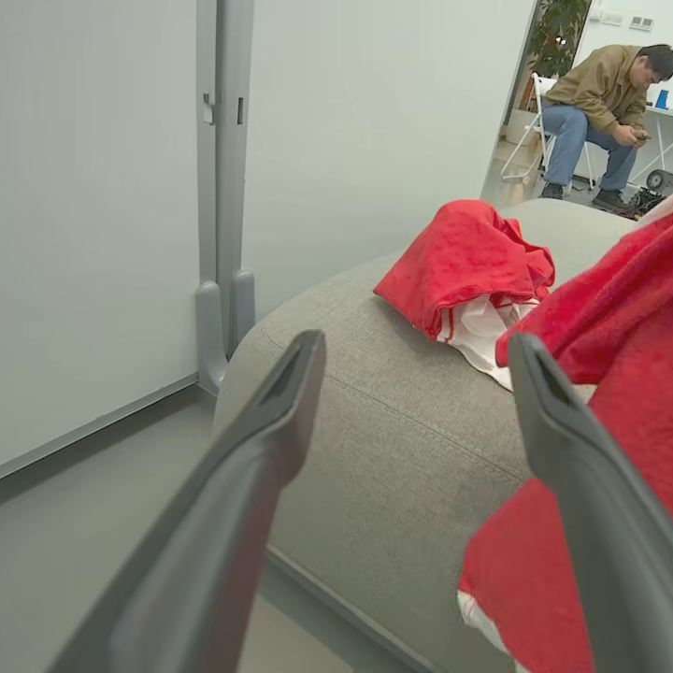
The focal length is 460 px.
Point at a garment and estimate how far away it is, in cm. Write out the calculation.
Position in the image: (595, 87)
Opposite edges: (546, 98), (633, 86)
Apparent span = sqrt((633 - 546)^2 + (98 - 86)^2) = 88 px
Physical span ≈ 50.1 cm
Distance from the camera = focal length * physical span / apparent span = 460 * 50.1 / 88 = 261.9 cm
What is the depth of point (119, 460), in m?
0.659
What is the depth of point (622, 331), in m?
0.226
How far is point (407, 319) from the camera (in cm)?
45.4
